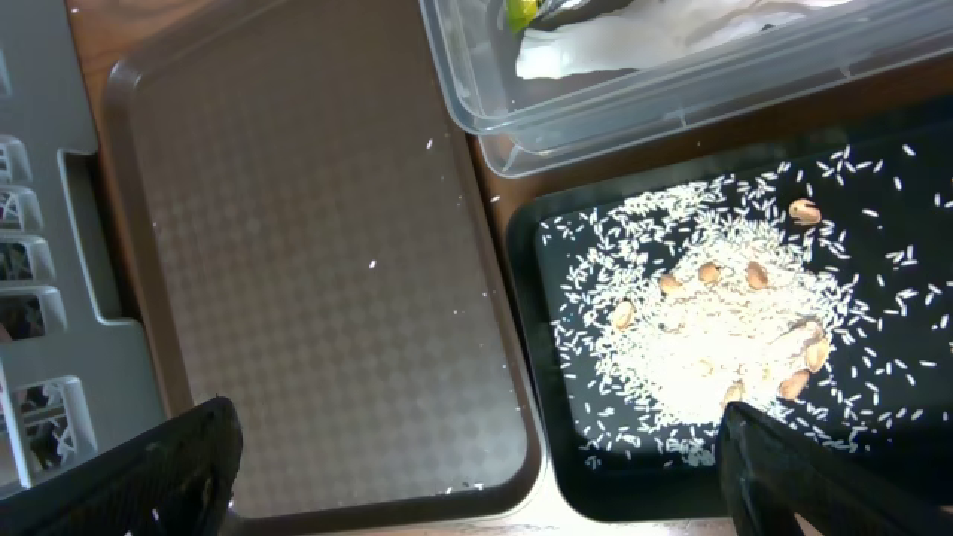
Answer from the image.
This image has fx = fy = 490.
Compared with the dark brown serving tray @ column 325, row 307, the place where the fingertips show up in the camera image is lower.
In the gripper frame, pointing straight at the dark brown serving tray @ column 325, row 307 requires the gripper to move down.
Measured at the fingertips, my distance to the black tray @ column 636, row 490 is 24.4 cm.
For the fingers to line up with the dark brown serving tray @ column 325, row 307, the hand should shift 11.0 cm left.
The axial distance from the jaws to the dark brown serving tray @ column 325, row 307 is 24.0 cm.
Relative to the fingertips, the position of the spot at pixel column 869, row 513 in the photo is lower.
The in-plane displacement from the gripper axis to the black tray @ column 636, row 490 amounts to 9.9 cm right and 17.5 cm down.
